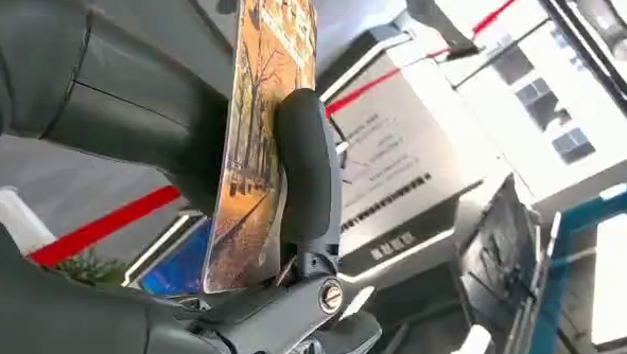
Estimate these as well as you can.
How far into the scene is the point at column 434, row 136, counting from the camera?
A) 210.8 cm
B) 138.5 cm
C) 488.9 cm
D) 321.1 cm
C

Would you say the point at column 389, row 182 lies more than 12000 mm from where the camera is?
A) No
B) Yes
A

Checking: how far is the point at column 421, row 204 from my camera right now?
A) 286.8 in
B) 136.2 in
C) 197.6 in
C

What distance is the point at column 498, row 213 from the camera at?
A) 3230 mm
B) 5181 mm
A

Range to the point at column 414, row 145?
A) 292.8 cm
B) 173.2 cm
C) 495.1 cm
C

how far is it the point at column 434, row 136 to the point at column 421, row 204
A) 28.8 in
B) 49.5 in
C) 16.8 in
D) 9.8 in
A

